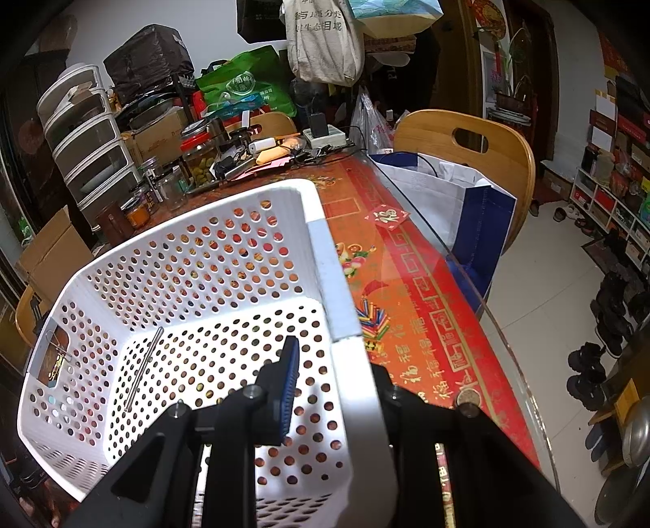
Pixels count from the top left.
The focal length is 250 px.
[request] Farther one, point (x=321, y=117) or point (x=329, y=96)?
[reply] Point (x=329, y=96) is more distant.
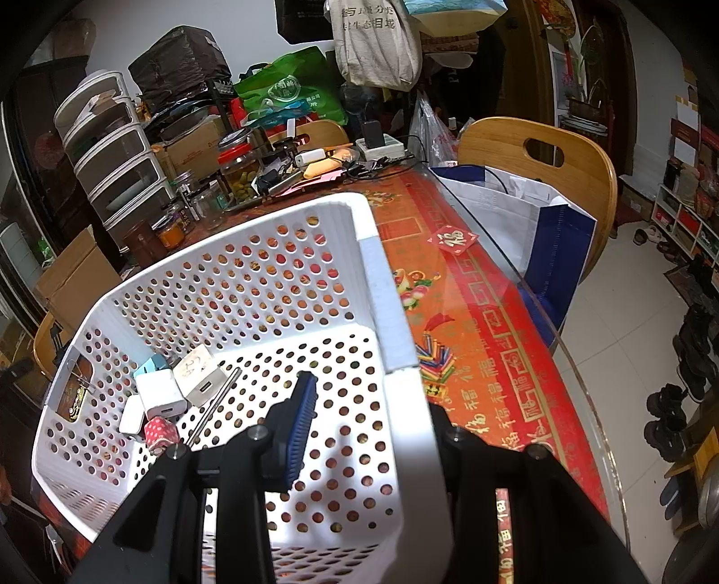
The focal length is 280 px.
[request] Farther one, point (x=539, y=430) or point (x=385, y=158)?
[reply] Point (x=385, y=158) is more distant.
